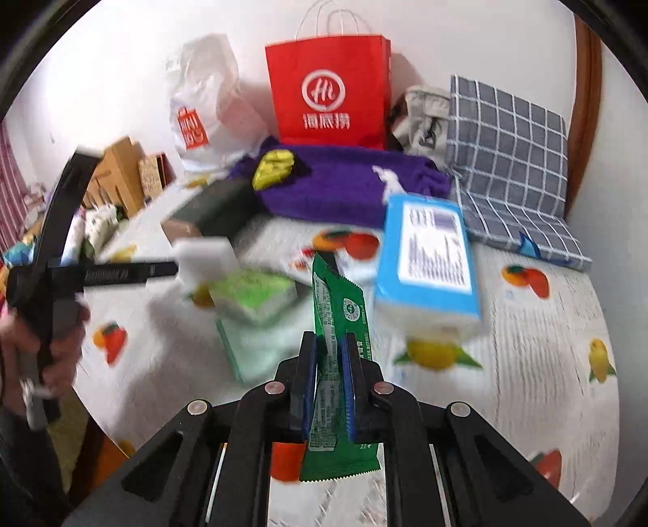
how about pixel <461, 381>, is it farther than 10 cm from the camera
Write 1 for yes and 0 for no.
1
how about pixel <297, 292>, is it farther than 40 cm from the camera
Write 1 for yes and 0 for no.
0
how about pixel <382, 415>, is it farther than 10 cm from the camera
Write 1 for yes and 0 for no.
0
